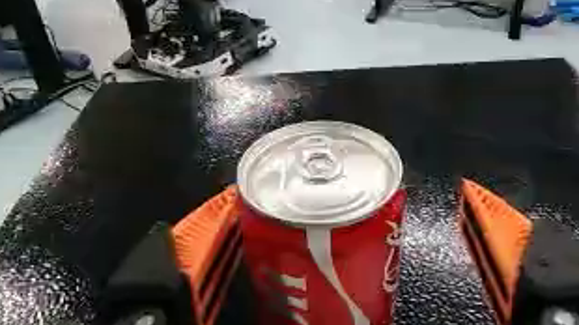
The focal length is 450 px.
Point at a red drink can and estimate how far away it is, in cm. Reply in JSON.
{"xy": [324, 277], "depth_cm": 13.7}
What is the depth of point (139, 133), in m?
0.345
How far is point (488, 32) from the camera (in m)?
2.723
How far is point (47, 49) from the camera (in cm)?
184.3
